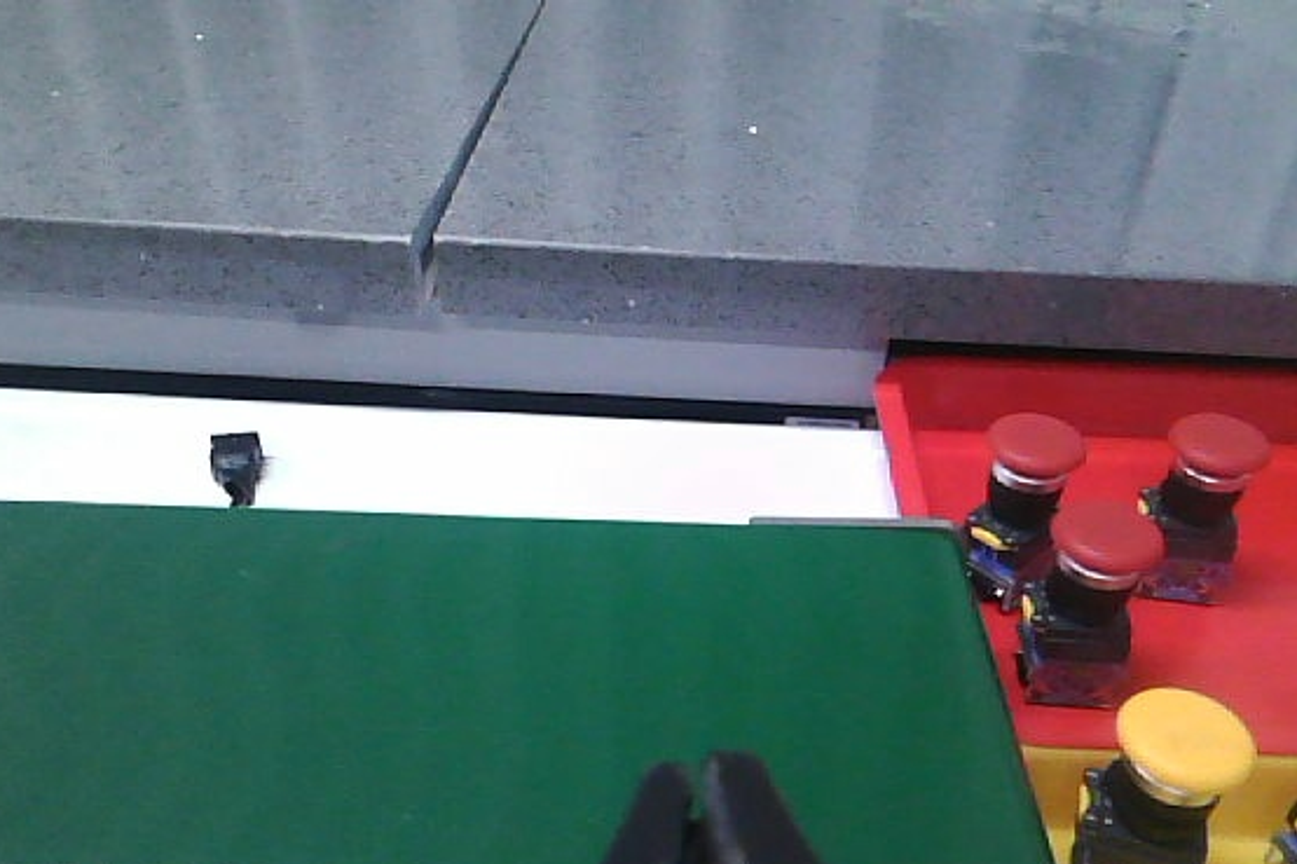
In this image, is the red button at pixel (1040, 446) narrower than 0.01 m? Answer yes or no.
no
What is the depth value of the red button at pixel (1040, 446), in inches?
Close to 17.5 in.
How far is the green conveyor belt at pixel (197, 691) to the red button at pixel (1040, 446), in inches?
Close to 12.2 in.
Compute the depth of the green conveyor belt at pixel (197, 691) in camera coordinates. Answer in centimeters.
Around 34.1 cm.
